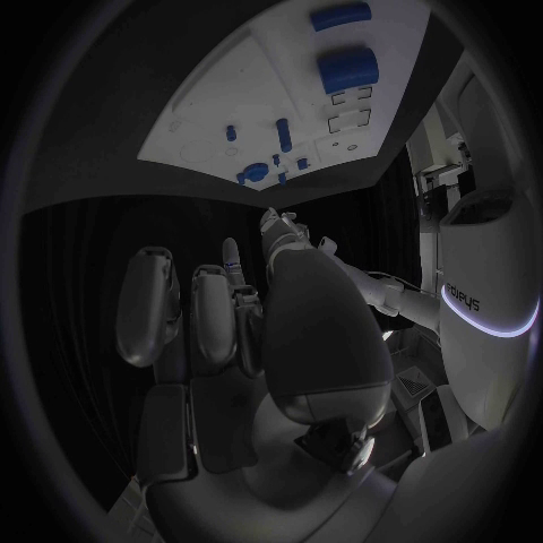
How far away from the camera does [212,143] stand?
20.6 centimetres

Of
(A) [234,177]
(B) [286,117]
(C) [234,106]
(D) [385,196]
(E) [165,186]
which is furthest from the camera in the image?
(D) [385,196]

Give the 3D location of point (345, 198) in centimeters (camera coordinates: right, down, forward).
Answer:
(68.6, -50.8, 118.0)

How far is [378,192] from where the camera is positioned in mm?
1113

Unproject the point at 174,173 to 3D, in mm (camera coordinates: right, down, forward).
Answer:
(-194, -162, 257)

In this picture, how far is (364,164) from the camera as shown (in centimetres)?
37.3

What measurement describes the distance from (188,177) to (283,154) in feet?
0.711

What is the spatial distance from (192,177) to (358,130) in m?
0.354

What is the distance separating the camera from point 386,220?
111.4 centimetres

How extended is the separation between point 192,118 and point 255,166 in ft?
0.646

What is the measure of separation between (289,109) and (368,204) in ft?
4.482

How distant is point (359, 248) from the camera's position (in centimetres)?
119.2

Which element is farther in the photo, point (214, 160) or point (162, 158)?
point (214, 160)

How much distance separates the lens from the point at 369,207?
3.777ft

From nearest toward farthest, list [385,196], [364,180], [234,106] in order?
[234,106], [364,180], [385,196]

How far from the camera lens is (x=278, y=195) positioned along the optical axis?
1.991ft

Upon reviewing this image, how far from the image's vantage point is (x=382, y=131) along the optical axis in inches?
7.97

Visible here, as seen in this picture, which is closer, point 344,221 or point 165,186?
point 165,186

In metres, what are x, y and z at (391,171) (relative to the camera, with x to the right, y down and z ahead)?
(1.181, -0.755, 1.039)

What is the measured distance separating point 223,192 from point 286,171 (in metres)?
0.207

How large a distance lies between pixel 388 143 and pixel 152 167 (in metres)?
0.510

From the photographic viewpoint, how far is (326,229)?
3.995 ft

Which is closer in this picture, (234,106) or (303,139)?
(234,106)
